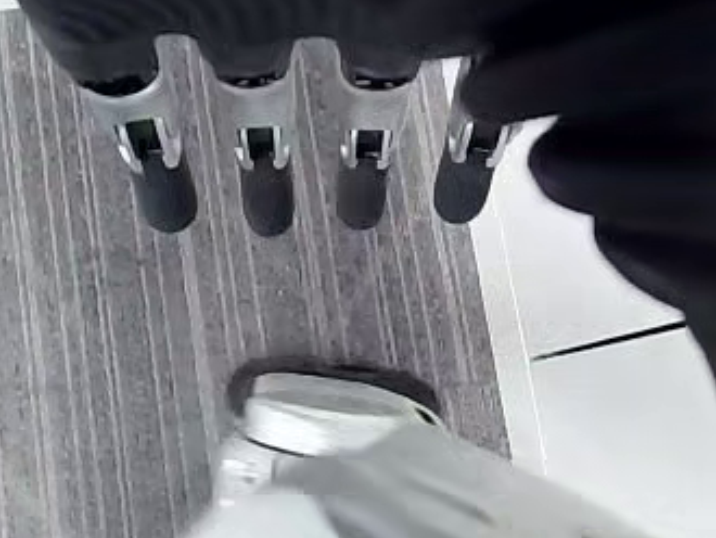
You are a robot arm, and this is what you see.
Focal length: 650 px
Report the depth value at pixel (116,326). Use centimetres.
55.5
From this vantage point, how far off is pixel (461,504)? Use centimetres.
18.5
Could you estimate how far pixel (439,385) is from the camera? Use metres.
0.558
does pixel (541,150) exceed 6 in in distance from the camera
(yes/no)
no
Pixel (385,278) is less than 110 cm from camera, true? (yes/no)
yes
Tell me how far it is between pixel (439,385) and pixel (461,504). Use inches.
14.8
